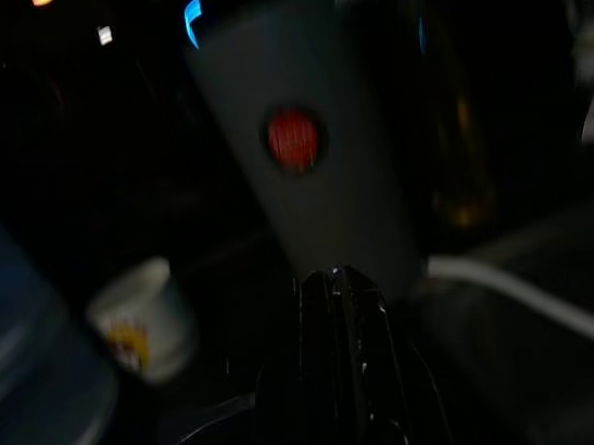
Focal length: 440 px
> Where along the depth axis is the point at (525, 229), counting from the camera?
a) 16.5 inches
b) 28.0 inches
a) 16.5 inches
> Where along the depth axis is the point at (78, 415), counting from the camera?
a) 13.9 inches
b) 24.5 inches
a) 13.9 inches
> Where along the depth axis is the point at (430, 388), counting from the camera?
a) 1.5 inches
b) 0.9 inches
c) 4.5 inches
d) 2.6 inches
d) 2.6 inches
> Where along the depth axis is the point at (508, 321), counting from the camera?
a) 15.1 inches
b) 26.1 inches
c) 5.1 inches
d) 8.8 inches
a) 15.1 inches
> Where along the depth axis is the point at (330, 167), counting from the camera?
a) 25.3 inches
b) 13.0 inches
b) 13.0 inches
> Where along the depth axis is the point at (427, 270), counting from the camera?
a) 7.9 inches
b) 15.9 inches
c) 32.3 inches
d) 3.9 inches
b) 15.9 inches
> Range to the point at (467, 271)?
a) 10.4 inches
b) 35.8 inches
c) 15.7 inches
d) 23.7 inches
c) 15.7 inches
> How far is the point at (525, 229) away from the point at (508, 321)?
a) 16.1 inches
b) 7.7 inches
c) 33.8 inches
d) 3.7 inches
d) 3.7 inches
